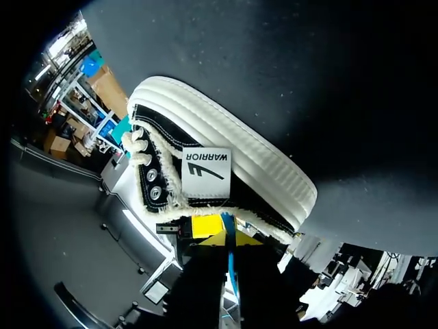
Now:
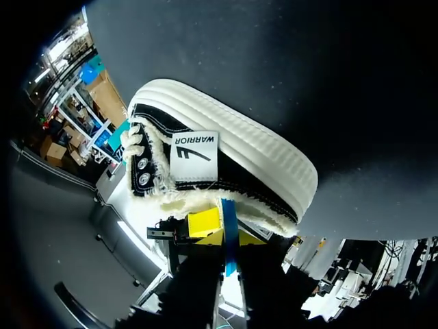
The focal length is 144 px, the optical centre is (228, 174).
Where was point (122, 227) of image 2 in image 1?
[127, 216]
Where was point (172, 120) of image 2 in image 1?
[179, 132]
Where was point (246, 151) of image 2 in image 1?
[256, 173]
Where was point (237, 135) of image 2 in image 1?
[247, 153]
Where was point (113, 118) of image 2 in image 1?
[116, 109]
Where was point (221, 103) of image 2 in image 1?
[231, 115]
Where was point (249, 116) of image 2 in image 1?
[260, 131]
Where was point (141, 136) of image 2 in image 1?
[146, 142]
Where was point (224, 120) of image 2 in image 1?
[235, 136]
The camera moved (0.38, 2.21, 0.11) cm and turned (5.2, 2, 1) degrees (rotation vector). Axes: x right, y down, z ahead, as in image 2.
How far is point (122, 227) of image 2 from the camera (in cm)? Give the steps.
In image 1: (127, 216)
Lens distortion: too large to triangulate
Depth: about 209.6 cm
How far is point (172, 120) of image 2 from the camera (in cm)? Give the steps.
In image 1: (179, 132)
Lens distortion: too large to triangulate
Depth: about 10.9 cm
